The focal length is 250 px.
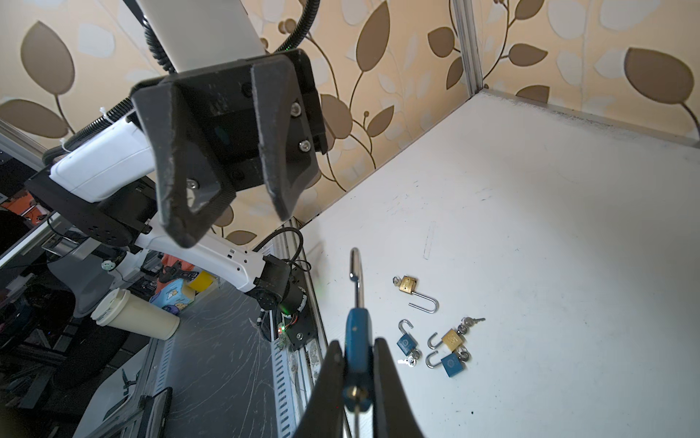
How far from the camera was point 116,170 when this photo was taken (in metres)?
0.28

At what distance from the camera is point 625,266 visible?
1.149 feet

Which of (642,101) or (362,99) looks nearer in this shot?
(642,101)

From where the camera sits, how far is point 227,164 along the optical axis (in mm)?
159

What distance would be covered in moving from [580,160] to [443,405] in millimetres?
486

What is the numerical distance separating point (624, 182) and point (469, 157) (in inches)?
11.01

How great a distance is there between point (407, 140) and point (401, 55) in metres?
0.24

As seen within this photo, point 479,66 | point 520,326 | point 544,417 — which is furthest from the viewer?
point 479,66

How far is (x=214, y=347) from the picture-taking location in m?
0.64

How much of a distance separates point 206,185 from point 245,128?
0.04m

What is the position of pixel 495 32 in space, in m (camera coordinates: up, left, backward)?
(0.445, -0.358, -0.645)

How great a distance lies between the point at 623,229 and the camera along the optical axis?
37.8 centimetres

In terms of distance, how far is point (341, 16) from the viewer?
0.60m

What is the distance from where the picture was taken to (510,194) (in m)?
0.51

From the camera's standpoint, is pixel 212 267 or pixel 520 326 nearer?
pixel 520 326

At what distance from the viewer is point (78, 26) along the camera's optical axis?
46.1 centimetres

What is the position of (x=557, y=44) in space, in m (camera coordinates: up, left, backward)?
(0.340, -0.426, -0.527)
